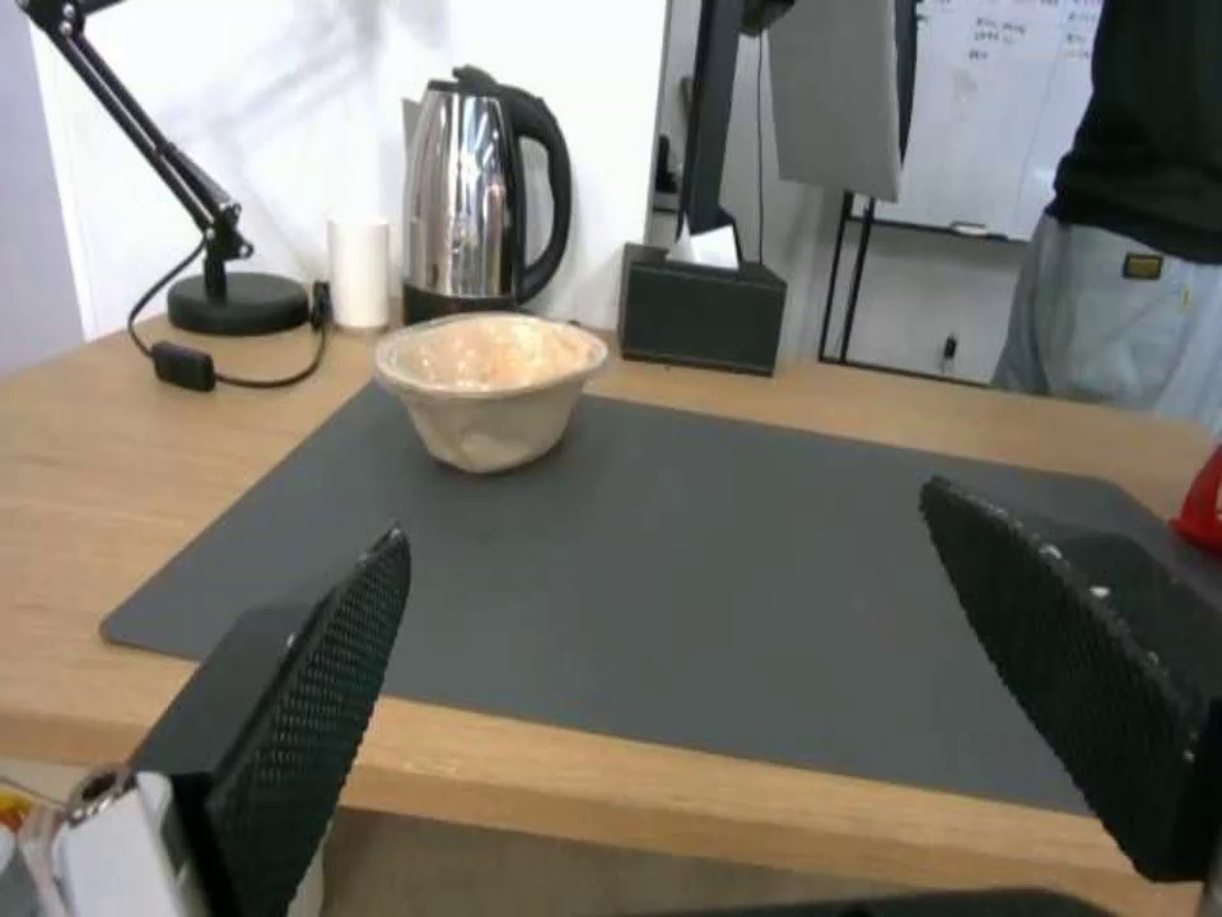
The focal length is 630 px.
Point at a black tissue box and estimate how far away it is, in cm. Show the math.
Position in the image: (685, 313)
Endpoints: (620, 300), (782, 320)
Size in the image = √((782 − 620)² + (320 − 300)²) = 163 px
Physical size ≈ 20.4 cm
Depth = focal length × physical size / size in the image = 630 × 20.4 / 163 = 78.8 cm
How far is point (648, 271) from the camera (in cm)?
75.3
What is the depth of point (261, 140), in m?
0.861
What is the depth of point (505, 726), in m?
0.288
